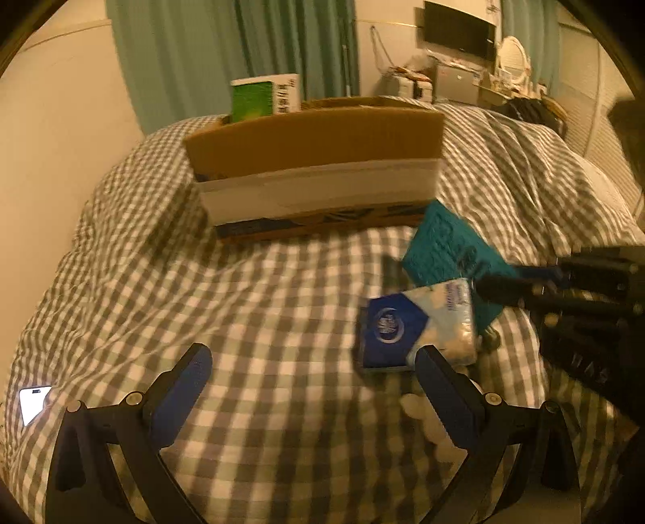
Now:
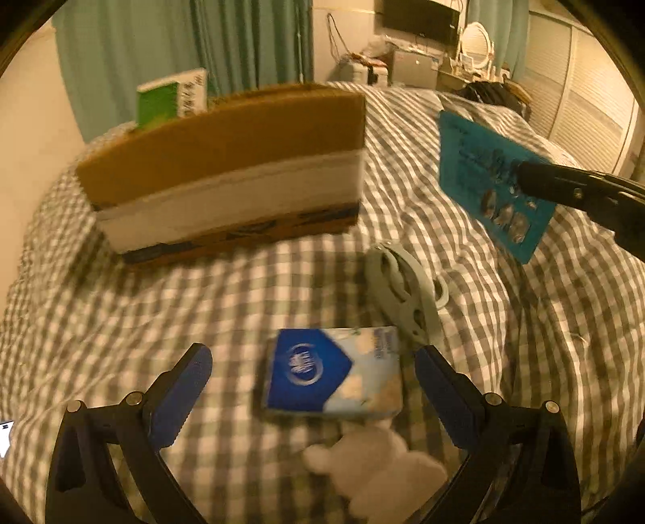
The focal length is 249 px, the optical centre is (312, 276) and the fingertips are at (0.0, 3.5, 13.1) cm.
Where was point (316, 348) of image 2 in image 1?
[398, 310]
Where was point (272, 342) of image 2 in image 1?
[365, 310]
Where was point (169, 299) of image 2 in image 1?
[271, 268]
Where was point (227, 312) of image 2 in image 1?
[331, 280]
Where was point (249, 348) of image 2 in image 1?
[352, 311]
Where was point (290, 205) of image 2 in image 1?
[383, 197]
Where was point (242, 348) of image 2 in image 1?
[347, 309]
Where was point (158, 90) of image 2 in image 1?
[251, 86]
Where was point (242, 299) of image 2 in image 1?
[343, 270]
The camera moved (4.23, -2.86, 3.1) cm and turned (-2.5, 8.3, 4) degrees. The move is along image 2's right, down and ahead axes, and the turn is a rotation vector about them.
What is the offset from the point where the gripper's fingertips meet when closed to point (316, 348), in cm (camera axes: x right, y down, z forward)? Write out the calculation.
In image 1: (398, 310)
Lens distortion: too large to triangulate
Depth: about 13.3 cm
Right of the camera: about 0.2 cm
Down from the camera: about 4.0 cm
From the fingertips = (right, down, depth) - fingertips = (0.2, 4.0, 13.3) - (0.0, 3.5, 13.1) = (0.2, 0.5, 0.2) cm
Between the fingers? yes
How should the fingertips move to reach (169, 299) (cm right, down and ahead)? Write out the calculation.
In image 1: (271, 268)
Lens distortion: too large to triangulate
Depth: about 16.3 cm
Right of the camera: about -10.6 cm
Down from the camera: about 1.7 cm
From the fingertips = (right, down, depth) - fingertips = (-10.6, 1.7, 16.3) - (0.0, 3.5, 13.1) = (-10.6, -1.8, 3.2) cm
Between the fingers? no
